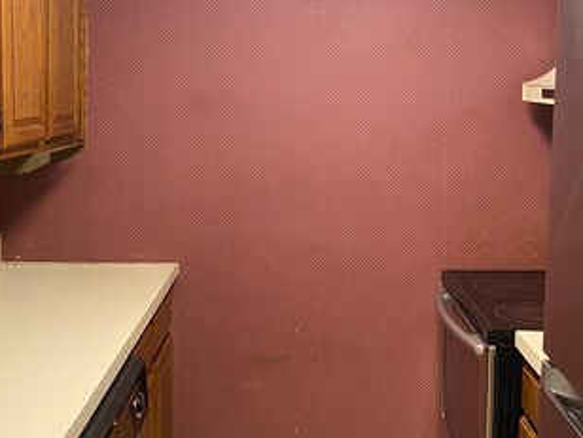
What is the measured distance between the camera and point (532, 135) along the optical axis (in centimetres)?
312

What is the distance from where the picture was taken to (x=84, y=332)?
7.66 feet

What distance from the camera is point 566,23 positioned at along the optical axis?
1.44m

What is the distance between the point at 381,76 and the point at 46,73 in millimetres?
1127

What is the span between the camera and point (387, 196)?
314 cm

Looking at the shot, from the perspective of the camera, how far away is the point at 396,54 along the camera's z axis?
3068mm

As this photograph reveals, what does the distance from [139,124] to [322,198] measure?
68 centimetres

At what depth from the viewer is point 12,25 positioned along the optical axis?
88.3 inches

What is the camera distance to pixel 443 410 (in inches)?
122

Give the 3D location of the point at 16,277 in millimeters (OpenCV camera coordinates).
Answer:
(-899, 189, 2999)

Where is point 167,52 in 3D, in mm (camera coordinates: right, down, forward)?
(-422, -568, 3069)

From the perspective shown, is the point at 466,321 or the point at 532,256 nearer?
the point at 466,321

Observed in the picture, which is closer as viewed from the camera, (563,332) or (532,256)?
(563,332)

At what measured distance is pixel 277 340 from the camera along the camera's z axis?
10.6 ft

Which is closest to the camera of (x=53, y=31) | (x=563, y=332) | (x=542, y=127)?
(x=563, y=332)

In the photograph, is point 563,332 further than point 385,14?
No

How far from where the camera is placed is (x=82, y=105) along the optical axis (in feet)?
9.94

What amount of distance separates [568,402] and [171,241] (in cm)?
192

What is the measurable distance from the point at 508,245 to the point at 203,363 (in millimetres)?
1145

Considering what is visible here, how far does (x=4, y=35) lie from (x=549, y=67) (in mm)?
1812

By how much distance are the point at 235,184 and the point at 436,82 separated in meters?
0.78

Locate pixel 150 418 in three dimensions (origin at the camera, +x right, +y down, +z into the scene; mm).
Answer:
(-401, 564, 2633)

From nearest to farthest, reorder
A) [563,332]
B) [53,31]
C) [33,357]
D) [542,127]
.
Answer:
[563,332] < [33,357] < [53,31] < [542,127]
